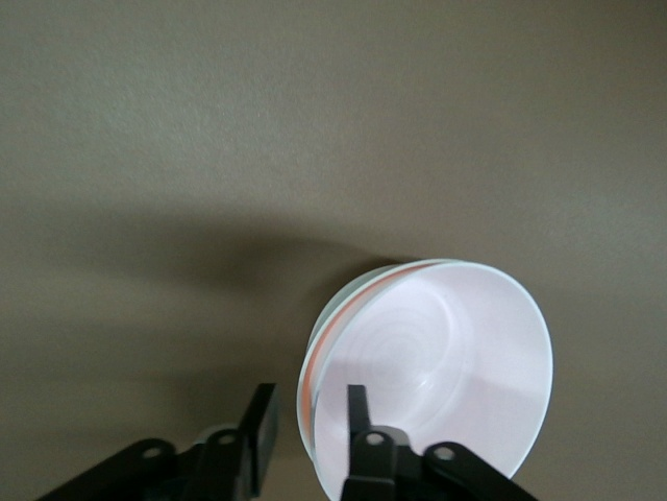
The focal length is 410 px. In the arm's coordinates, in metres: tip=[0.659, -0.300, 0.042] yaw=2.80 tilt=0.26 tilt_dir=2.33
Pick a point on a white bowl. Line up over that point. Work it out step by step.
White bowl: pixel (340, 313)
Going straight down, the gripper lands at: (309, 400)
Error right in the picture ≈ 0.018 m
Error up in the picture ≈ 0.031 m
Picture right, in the arm's axes = (cos(yaw), sin(yaw)) = (cos(2.80), sin(2.80)) = (-0.942, 0.335)
Picture up, in the arm's axes = (-sin(yaw), cos(yaw)) = (-0.335, -0.942)
Move = error right × picture right + error up × picture up = 0.018 × (-0.942, 0.335) + 0.031 × (-0.335, -0.942) = (-0.027, -0.023) m
Target = tip + move = (0.659, -0.300) + (-0.027, -0.023) = (0.632, -0.323) m
Length of the move = √((-0.027)² + (-0.023)²) = 0.035 m
Lined up before moving (within 0.02 m)? 0.035 ≥ 0.02, so no
